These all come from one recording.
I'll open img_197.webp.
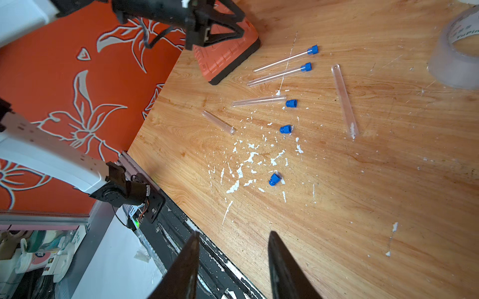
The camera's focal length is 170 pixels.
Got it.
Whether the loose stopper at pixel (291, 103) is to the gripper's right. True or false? true
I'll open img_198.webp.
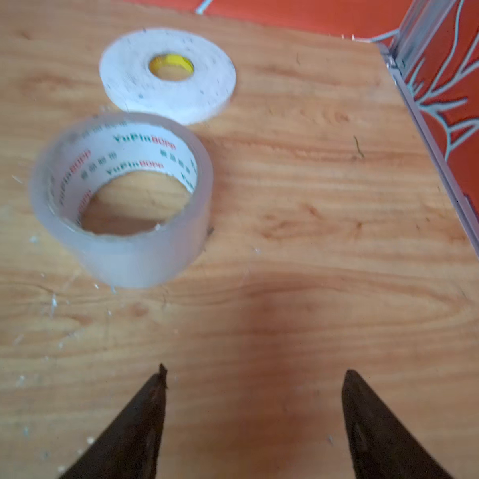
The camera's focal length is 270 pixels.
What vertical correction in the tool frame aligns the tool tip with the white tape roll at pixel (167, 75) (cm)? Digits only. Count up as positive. 10.0
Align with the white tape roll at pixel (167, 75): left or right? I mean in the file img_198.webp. left
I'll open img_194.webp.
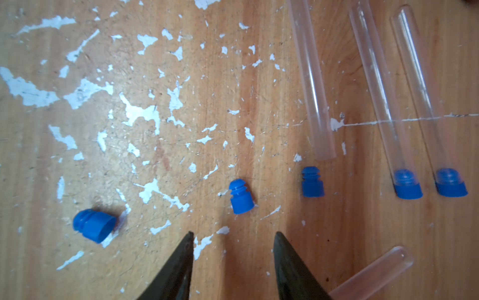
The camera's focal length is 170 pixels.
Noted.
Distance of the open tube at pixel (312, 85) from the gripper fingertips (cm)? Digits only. 12.7
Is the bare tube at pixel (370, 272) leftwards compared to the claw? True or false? false
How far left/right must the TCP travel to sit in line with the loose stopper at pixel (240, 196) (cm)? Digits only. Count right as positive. 0.4
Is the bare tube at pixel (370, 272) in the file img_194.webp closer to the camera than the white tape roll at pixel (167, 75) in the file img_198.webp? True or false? true
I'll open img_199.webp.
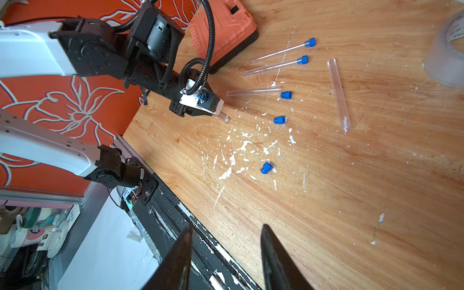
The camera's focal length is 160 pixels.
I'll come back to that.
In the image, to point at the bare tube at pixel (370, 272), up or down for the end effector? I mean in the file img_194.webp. down
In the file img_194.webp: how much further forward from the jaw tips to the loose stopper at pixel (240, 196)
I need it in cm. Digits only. 3.2
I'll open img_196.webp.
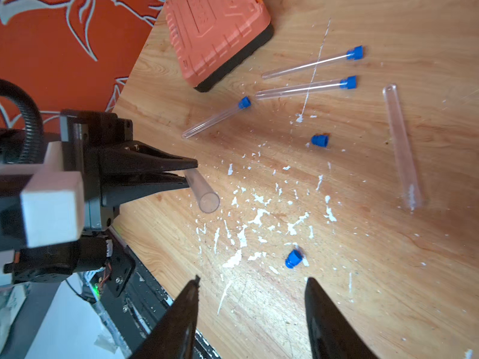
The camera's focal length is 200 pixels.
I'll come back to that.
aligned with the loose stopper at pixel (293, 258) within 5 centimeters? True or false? false
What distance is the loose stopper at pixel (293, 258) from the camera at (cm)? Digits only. 26.0
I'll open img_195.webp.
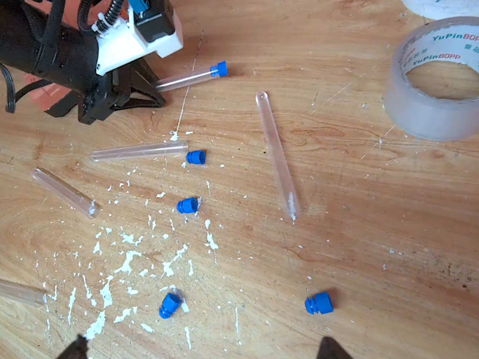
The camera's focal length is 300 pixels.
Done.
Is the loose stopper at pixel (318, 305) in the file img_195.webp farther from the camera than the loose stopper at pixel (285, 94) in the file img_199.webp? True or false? false
